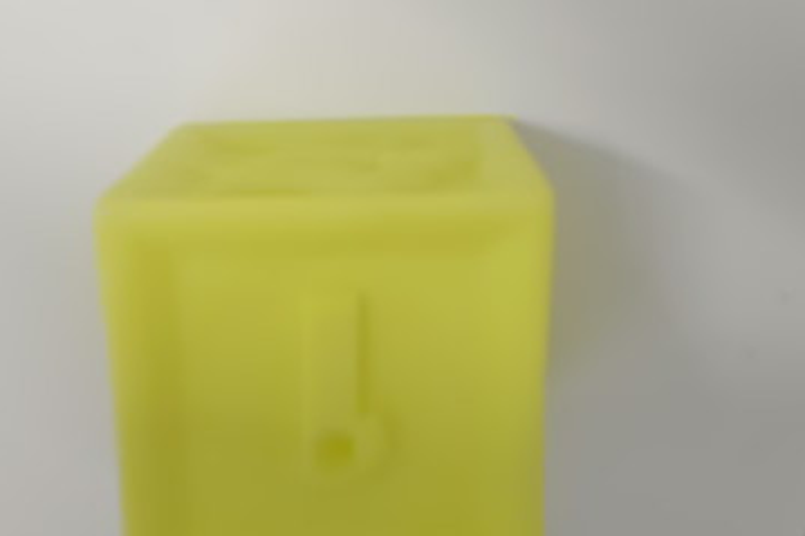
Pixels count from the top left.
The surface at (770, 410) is 0 centimetres above the table.
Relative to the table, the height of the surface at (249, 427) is 5 centimetres.
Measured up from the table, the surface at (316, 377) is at 5 centimetres.
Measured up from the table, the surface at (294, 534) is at 5 centimetres.
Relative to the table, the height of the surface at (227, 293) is 5 centimetres.
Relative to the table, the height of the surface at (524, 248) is 5 centimetres.
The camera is 18 centimetres above the table.
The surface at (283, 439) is 5 centimetres above the table.
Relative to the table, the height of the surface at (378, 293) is 5 centimetres.
